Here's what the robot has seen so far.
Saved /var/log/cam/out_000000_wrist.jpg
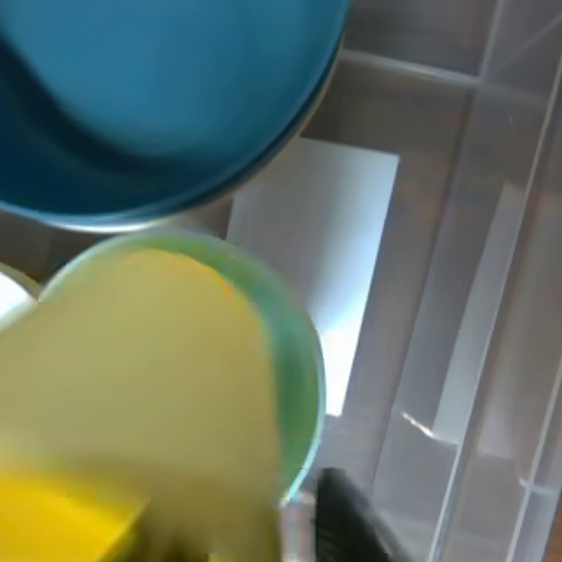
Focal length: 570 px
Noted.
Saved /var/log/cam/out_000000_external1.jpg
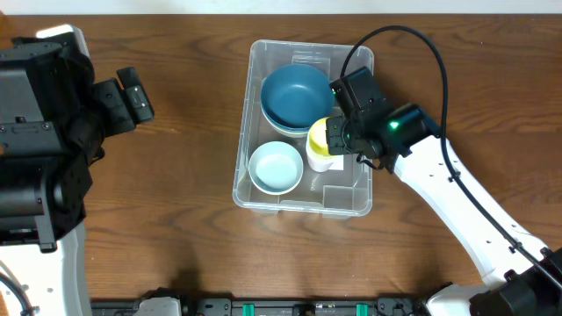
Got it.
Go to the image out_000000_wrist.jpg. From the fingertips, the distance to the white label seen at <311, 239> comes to 18.6 centimeters.
